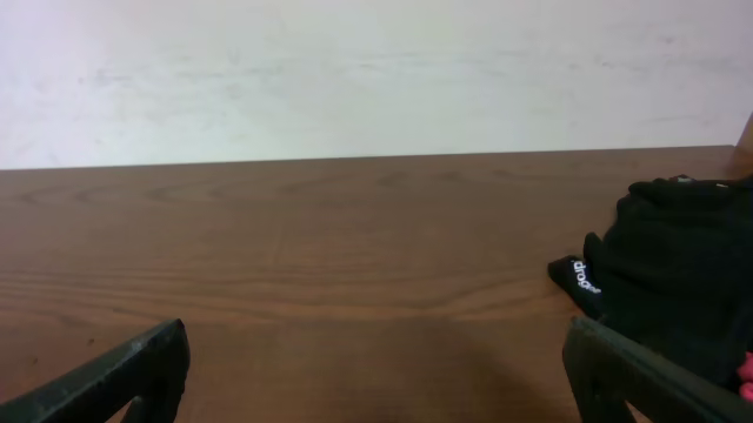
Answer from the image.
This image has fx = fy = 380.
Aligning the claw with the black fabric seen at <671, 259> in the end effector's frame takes 24.0 cm to the right and 9.2 cm down.
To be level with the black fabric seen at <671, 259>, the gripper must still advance 19.1 cm.
